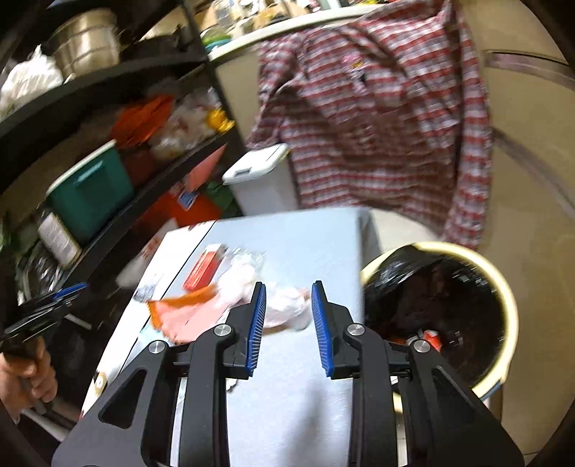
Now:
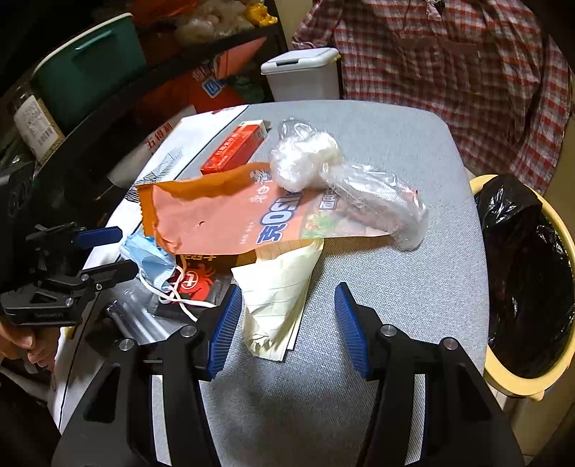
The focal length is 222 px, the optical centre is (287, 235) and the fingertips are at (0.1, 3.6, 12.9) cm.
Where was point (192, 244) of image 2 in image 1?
[183, 334]
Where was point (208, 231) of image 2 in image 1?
[192, 326]
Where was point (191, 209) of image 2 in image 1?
[180, 313]
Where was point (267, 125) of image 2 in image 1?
[223, 247]
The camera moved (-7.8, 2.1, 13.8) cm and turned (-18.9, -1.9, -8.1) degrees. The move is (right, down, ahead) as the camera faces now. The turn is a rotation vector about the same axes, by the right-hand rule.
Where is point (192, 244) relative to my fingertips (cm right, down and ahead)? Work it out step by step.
Same point in image 1: (183, 334)
Lens distortion: too large to triangulate
Depth ≈ 15.5 cm
Right of the camera ≈ -7.1 cm
Down from the camera ≈ 0.7 cm
From the fingertips = (right, down, depth) - fingertips = (-7.1, 0.7, 15.5) - (0.1, 3.6, 12.9) = (-7.2, -2.9, 2.6) cm
Between the fingers? no
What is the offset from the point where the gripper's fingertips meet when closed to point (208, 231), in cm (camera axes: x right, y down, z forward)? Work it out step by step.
Same point in image 1: (192, 326)
Lens distortion: too large to triangulate
Depth ≈ 16.7 cm
Right of the camera ≈ -6.2 cm
Down from the camera ≈ -0.3 cm
From the fingertips = (right, down, depth) - fingertips = (-6.2, -0.3, 16.7) - (0.1, 3.6, 12.9) = (-6.3, -3.9, 3.8) cm
Between the fingers? no
